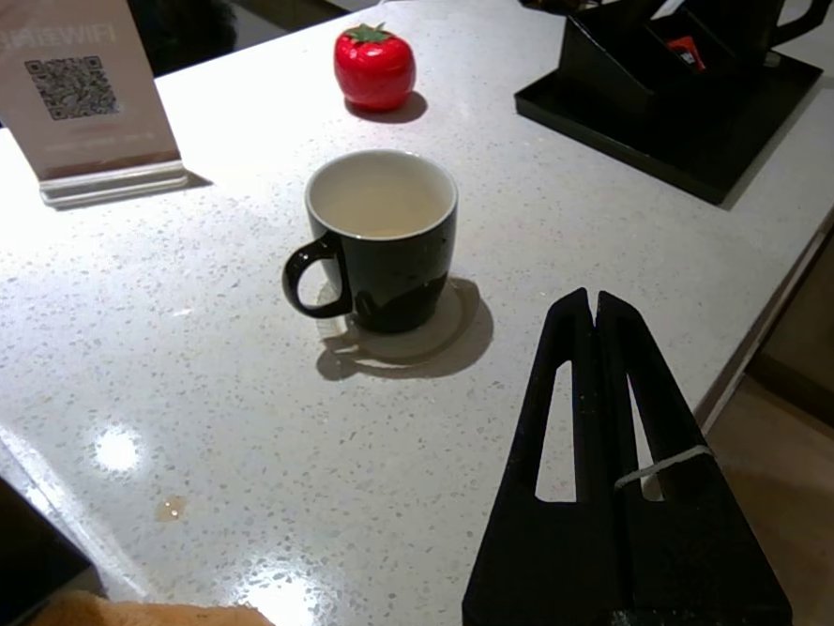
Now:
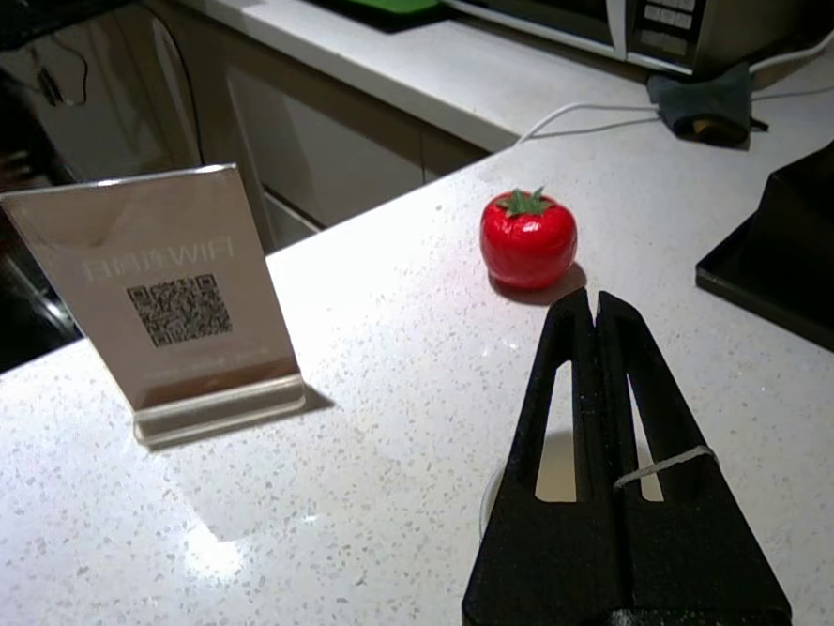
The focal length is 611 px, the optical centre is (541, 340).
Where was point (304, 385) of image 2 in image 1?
[185, 169]
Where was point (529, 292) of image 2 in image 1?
[376, 112]
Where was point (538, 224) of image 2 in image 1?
[379, 50]
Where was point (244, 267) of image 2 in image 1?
[125, 53]
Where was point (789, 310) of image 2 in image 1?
[582, 126]
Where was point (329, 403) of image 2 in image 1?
[208, 182]
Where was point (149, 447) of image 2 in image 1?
[56, 208]
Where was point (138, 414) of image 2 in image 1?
[43, 183]
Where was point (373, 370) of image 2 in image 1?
[245, 162]
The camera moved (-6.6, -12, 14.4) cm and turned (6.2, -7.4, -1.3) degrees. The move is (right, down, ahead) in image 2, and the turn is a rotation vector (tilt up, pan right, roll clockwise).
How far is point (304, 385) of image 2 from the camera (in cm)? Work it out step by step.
In image 1: (185, 169)
Lens distortion: small
Corrected for the turn = (185, 169) rotated by (-6.2, 7.4, 1.3) degrees = (293, 240)
Shift in y = 240 - 385 = -145 px
Pixels from centre = 240 - 340 = -100 px
Depth = (focal length * move down - pixels from centre * move ahead) / shift = (611 * (-12) - (-100) * 14.4) / (-145) = (-7332 - (-1440)) / (-145) = -5892 / (-145) = 40.6 cm
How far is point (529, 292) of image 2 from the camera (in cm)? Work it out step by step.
In image 1: (376, 112)
Lens distortion: small
Corrected for the turn = (376, 112) rotated by (-6.2, 7.4, 1.3) degrees = (466, 187)
Shift in y = 187 - 292 = -105 px
Pixels from centre = 187 - 340 = -153 px
Depth = (focal length * move down - pixels from centre * move ahead) / shift = (611 * (-12) - (-153) * 14.4) / (-105) = (-7332 - (-2203.2)) / (-105) = -5128.8 / (-105) = 48.8 cm
